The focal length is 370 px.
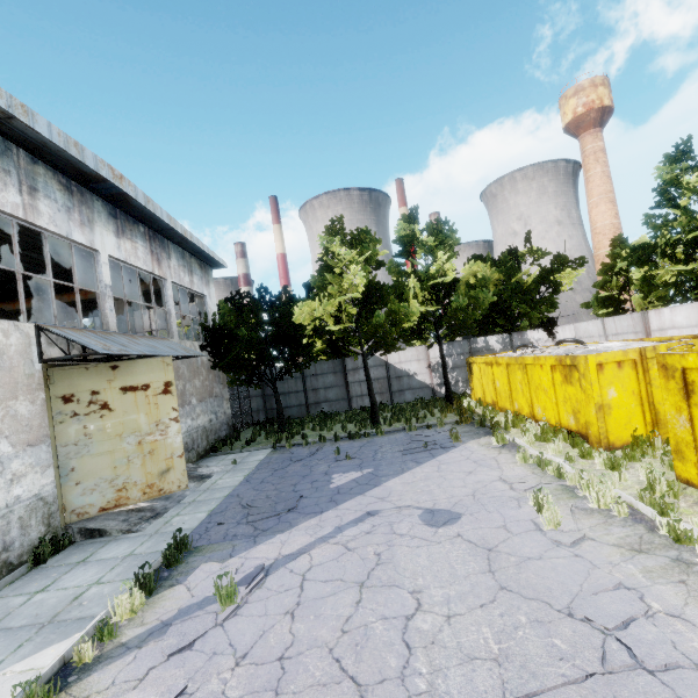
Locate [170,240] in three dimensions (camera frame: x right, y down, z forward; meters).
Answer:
(-8.16, -4.92, 17.24)

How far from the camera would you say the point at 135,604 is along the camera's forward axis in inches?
228

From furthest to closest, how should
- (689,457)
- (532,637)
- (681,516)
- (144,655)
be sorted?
(689,457)
(681,516)
(144,655)
(532,637)

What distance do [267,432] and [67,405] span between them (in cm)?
1113

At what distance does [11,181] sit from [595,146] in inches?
2991

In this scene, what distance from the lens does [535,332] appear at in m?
25.3

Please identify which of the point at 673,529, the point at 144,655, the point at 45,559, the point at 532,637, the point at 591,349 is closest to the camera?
the point at 532,637

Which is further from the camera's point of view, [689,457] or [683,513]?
[689,457]

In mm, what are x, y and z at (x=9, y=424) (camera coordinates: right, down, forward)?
(-7366, 1652, 8266)

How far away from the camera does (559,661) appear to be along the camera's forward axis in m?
3.75

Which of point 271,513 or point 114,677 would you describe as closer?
point 114,677

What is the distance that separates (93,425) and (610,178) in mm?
76150

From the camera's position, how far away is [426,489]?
29.8ft

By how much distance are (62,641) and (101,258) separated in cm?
1048

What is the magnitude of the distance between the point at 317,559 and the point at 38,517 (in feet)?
22.3

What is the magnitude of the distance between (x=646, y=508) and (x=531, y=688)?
14.5 ft

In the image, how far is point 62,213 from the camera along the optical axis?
422 inches

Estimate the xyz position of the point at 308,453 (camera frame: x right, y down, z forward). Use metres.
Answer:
(-1.60, 4.17, 14.81)

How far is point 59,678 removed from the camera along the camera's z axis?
4692 mm

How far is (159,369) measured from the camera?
35.2 ft

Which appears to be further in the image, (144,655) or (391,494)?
(391,494)

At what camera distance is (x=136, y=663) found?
4736 millimetres

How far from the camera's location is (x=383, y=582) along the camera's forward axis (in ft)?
18.4
